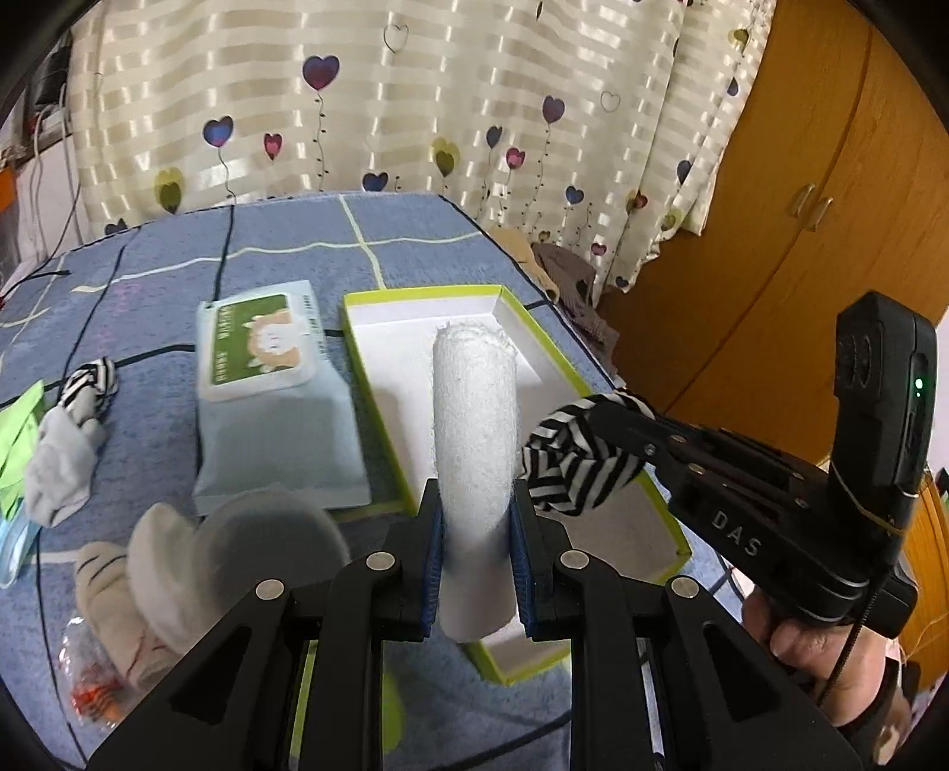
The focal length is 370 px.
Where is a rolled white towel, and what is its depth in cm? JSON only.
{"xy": [474, 427], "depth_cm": 10.7}
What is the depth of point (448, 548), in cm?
10.7
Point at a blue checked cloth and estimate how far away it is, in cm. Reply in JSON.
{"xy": [284, 237], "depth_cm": 36.3}
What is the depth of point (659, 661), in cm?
5.5
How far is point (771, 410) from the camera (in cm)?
68.3
